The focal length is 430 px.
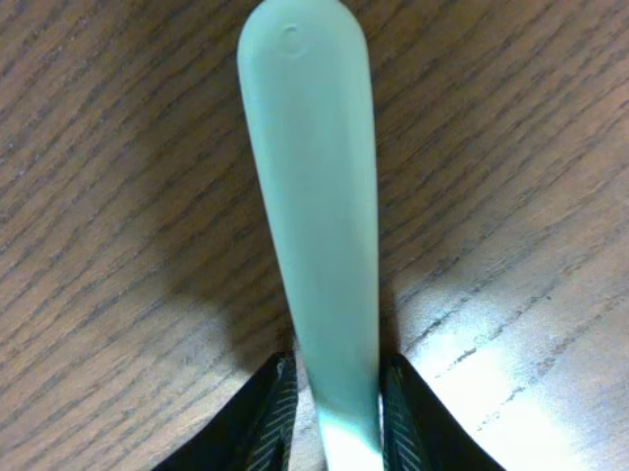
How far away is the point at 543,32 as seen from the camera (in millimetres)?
72

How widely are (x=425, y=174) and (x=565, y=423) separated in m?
0.07

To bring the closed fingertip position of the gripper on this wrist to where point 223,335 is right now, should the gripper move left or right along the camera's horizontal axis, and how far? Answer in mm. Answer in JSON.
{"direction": "left", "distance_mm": 24}

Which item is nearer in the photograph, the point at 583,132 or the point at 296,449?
the point at 583,132

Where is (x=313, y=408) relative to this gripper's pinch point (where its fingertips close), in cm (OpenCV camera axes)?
(-0.4, 0.6, 0.5)

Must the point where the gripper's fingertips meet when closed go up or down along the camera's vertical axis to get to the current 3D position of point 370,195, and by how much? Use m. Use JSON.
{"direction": "up", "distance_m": 0.042}

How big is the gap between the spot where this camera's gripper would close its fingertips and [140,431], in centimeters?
4.9

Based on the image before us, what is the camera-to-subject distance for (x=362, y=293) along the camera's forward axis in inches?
3.34

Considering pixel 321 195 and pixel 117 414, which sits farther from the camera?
pixel 117 414

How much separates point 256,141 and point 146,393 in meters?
0.07

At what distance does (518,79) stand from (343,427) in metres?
0.08

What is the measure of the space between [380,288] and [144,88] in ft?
0.20

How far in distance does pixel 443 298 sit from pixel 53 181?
0.271 feet

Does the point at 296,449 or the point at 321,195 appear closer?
the point at 321,195

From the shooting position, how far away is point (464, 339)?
91 millimetres

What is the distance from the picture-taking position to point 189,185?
84mm

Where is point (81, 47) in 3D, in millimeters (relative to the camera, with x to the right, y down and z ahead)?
(-42, -34, 78)

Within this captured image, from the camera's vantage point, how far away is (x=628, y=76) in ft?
0.24

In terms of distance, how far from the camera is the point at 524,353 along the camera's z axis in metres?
0.09

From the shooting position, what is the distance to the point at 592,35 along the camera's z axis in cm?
7.1

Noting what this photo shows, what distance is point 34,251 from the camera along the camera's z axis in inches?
3.58

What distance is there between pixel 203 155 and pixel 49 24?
0.03 m

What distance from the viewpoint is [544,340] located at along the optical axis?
90mm

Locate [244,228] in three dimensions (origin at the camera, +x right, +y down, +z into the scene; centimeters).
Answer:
(-1.4, -0.1, 8.6)

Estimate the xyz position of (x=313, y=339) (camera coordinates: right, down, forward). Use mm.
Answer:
(0, 22, 89)
